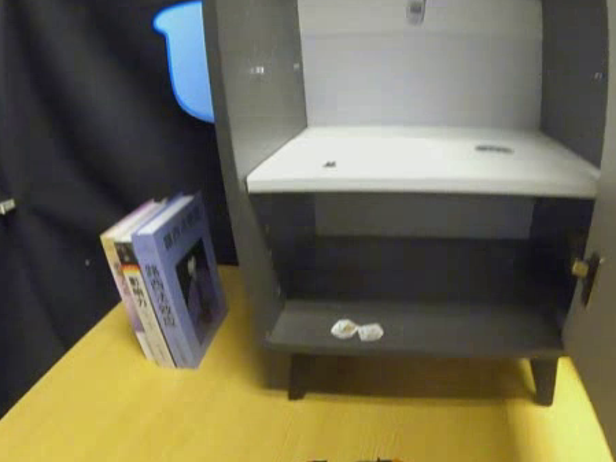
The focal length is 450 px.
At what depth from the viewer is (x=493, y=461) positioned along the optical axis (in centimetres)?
15.3

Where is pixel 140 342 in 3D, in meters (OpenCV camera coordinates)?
(-0.101, 0.073, 0.246)

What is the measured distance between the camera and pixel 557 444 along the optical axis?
0.152 m

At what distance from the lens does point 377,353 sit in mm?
169

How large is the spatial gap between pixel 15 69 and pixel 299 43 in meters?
0.272

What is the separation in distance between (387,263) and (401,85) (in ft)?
0.359

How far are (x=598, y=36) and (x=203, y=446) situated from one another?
255 millimetres

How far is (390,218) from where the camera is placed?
0.270 m

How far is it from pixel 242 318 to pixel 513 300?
0.169 metres

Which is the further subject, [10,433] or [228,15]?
[10,433]

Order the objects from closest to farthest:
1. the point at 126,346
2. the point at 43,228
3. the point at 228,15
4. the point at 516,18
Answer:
the point at 228,15 < the point at 516,18 < the point at 126,346 < the point at 43,228

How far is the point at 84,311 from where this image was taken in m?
0.400

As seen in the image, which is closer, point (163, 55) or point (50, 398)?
point (50, 398)

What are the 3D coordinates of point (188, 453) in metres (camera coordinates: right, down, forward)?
(-0.057, 0.114, 0.177)

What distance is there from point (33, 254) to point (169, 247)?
246 mm

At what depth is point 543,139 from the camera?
192mm

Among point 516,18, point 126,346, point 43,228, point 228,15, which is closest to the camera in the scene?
point 228,15

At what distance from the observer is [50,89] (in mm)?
317

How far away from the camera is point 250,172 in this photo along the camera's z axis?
6.50 inches

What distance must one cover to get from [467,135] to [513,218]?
0.078 metres

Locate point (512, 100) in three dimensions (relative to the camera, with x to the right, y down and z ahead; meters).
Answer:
(0.104, -0.081, 0.208)

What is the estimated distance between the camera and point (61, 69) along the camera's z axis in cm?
31.1

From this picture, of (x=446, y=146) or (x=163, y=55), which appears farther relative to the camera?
(x=163, y=55)
